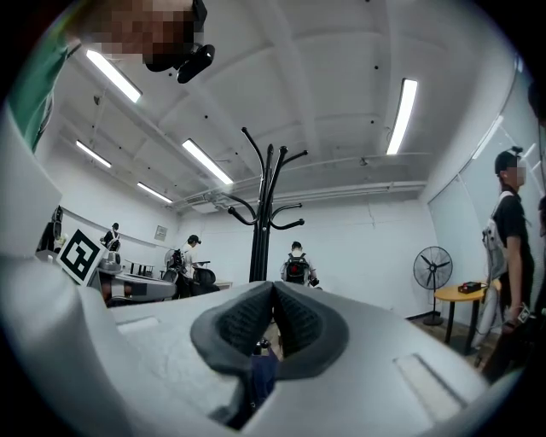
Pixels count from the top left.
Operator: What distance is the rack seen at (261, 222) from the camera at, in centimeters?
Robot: 42.7 cm
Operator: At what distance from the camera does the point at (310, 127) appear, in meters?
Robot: 2.319 m
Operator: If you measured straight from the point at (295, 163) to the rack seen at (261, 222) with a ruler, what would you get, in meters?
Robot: 3.263 m
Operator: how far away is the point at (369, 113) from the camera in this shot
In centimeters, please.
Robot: 174.4 cm
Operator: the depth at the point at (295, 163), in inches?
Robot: 129.0 in
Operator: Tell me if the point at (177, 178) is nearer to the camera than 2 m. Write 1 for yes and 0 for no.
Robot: 0
